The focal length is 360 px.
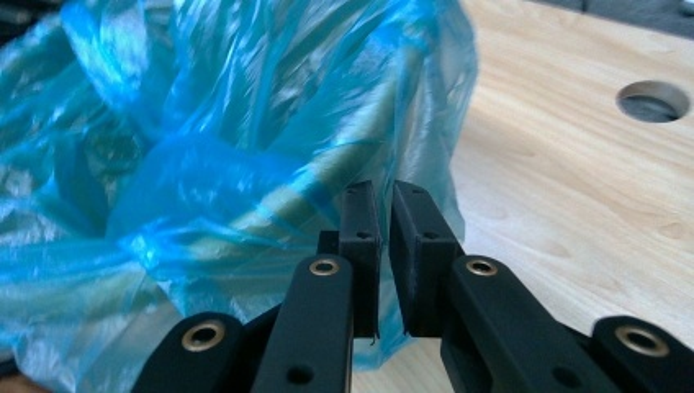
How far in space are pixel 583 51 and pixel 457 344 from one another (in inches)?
15.47

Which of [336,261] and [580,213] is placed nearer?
[336,261]

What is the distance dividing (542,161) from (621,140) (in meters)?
0.064

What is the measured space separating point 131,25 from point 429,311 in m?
0.235

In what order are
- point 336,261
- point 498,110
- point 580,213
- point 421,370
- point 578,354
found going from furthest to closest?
point 498,110
point 580,213
point 421,370
point 336,261
point 578,354

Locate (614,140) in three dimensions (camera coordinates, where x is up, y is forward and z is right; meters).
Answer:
(0.046, 0.291, 0.221)

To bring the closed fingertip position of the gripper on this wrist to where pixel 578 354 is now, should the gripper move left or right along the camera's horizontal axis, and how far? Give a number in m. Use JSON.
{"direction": "right", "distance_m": 0.023}

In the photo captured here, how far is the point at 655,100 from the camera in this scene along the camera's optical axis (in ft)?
1.015

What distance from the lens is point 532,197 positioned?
0.929ft

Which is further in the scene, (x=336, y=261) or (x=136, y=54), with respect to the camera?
(x=136, y=54)

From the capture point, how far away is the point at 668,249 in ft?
0.783

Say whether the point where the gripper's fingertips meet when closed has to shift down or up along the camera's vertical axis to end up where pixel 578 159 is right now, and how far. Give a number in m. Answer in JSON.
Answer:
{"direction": "up", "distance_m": 0.036}

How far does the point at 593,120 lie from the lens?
307mm

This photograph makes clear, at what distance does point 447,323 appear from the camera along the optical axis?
74mm

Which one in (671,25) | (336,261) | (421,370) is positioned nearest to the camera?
(336,261)

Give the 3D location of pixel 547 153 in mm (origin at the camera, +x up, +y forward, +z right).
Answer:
(36, 300, 171)

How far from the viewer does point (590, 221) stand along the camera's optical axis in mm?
261

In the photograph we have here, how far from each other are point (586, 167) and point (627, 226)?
0.181ft

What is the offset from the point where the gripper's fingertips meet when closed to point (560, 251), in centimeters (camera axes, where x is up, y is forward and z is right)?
(-3.3, 14.3, 14.6)

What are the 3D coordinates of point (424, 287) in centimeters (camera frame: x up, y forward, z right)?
(-2.0, 7.7, 1.7)

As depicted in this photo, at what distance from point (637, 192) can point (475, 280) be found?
278mm

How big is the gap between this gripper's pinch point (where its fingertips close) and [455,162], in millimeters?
228

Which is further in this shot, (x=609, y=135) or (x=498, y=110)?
(x=498, y=110)

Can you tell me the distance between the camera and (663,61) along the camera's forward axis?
0.320m

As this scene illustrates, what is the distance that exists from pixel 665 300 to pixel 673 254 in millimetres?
34

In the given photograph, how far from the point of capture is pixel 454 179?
0.310 meters

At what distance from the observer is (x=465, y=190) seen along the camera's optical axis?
0.989 feet
